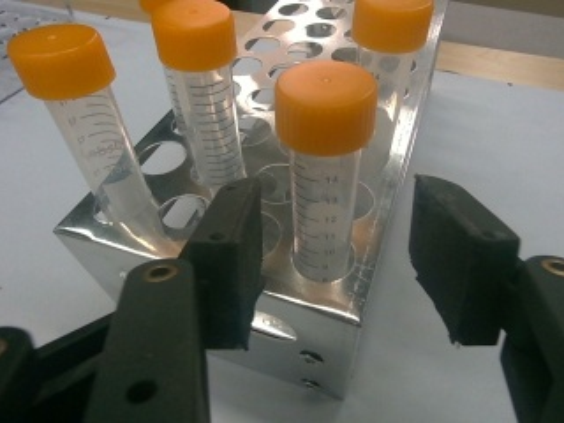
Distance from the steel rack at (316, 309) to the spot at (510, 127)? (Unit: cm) 23.6 cm
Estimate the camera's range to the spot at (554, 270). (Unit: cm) 6.7 cm, roughly.
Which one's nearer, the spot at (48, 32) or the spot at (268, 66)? The spot at (48, 32), I think.
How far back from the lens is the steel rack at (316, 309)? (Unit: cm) Roughly 10.4 cm.
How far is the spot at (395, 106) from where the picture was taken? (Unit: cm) Close to 12.3 cm.
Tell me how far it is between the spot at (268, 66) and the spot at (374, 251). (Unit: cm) approx 11.8 cm
